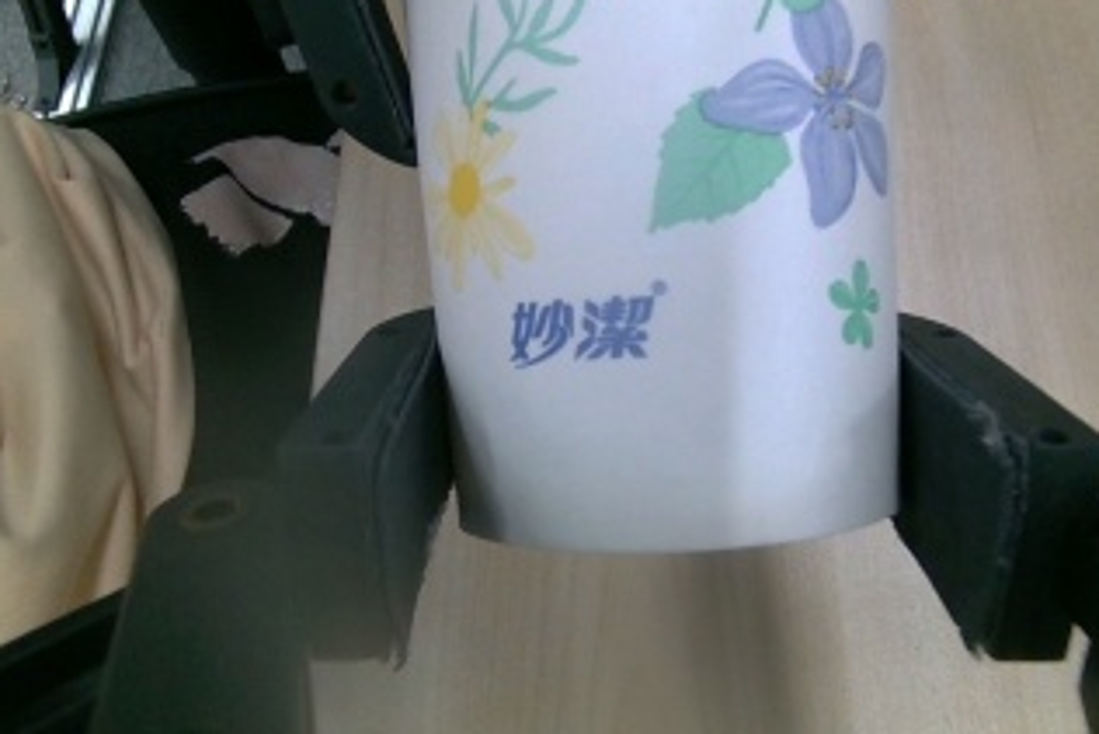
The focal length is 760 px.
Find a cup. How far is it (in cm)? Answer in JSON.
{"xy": [652, 50], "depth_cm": 6.2}
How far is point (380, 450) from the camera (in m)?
0.062
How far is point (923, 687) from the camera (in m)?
0.134
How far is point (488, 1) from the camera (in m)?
0.066
